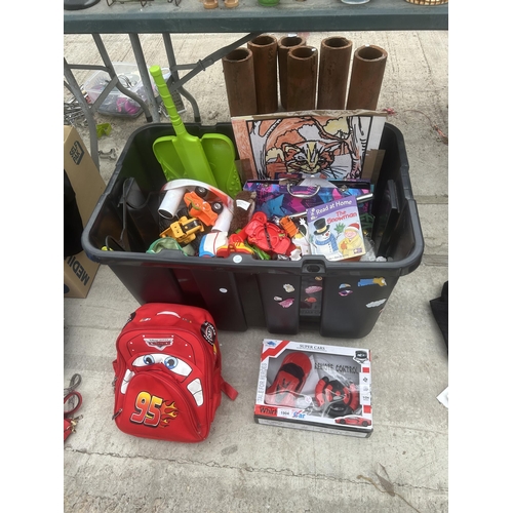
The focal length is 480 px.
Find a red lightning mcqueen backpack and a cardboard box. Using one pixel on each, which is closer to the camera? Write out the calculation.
Red lightning mcqueen backpack: at (168, 373), depth ~ 108.2 cm
Cardboard box: at (86, 205), depth ~ 139.8 cm
Compare the depths: 108.2 < 139.8
Closer to the camera: red lightning mcqueen backpack
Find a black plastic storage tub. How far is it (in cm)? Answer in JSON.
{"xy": [245, 274], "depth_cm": 107.2}
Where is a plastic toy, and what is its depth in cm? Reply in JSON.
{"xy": [267, 236], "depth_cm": 112.1}
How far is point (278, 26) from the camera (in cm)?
114.7
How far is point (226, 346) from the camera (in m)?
1.295
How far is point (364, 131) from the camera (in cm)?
118.4
